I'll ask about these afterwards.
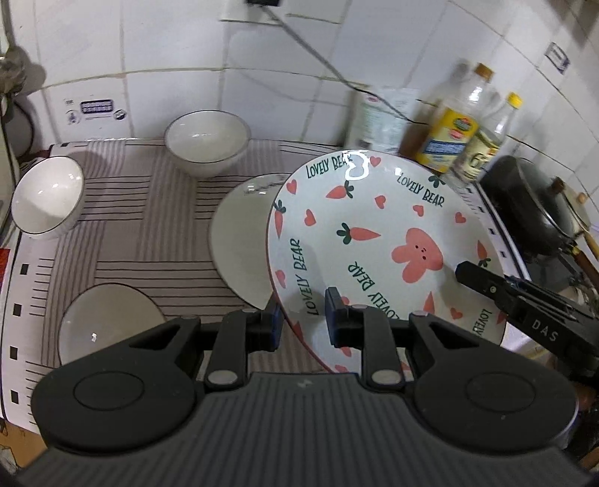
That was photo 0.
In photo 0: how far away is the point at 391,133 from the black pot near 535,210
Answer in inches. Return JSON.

{"answer_in": 15.6}

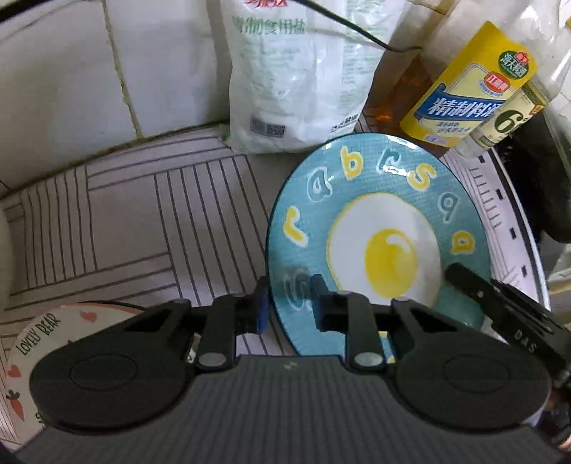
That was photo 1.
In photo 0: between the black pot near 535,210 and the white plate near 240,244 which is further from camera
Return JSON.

{"answer": "black pot"}

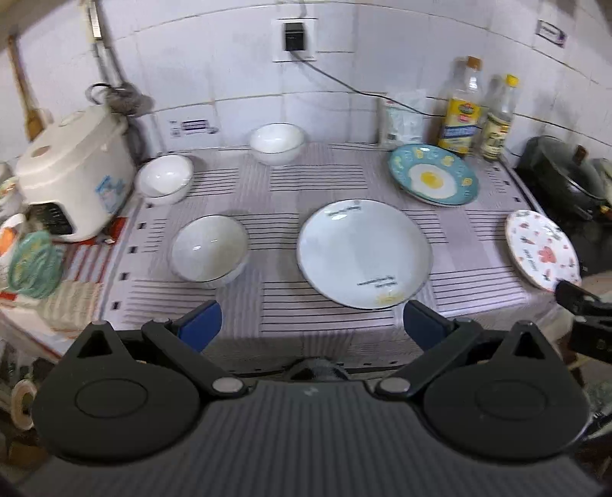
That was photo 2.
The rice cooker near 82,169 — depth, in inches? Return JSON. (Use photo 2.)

{"answer_in": 14.5}

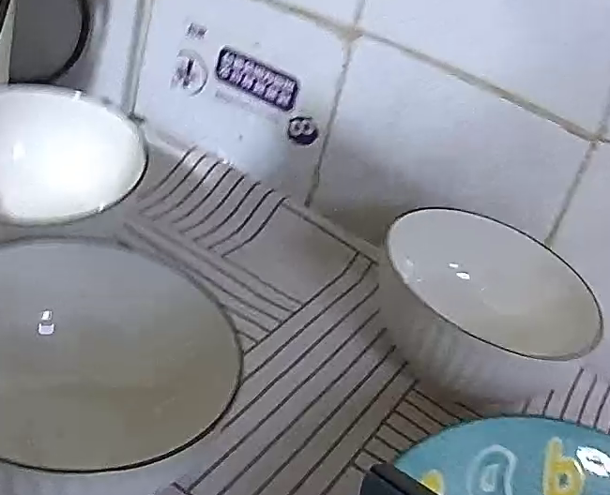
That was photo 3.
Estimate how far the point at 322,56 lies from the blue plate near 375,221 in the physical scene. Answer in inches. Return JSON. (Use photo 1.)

{"answer_in": 5.0}

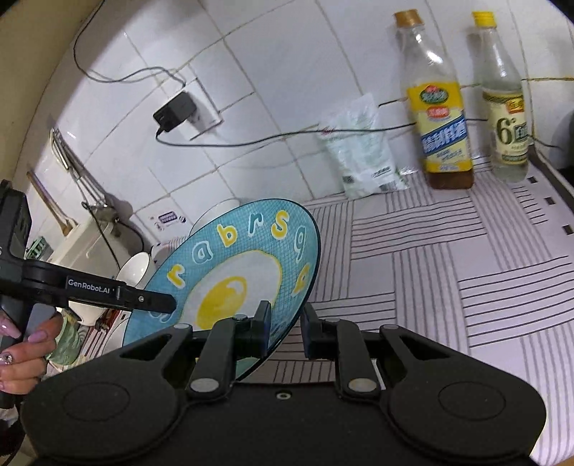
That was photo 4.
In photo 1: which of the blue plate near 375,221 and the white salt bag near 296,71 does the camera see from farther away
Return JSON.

{"answer": "blue plate"}

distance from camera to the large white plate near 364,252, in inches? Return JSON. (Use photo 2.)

{"answer_in": 17.3}

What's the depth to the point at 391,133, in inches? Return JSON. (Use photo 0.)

{"answer_in": 17.1}

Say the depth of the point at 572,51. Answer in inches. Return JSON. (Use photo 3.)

{"answer_in": 13.6}

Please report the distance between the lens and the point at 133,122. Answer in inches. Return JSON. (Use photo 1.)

{"answer_in": 6.6}

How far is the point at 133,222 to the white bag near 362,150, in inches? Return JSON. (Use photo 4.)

{"answer_in": 24.3}

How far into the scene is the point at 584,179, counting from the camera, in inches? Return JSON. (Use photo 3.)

{"answer_in": 14.5}

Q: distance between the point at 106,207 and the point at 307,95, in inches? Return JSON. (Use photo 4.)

{"answer_in": 21.3}

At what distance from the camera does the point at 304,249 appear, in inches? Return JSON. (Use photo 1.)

{"answer_in": 6.9}

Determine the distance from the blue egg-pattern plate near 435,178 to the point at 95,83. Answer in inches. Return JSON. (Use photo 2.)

{"answer_in": 31.2}

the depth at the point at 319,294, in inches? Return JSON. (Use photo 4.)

{"answer_in": 12.7}

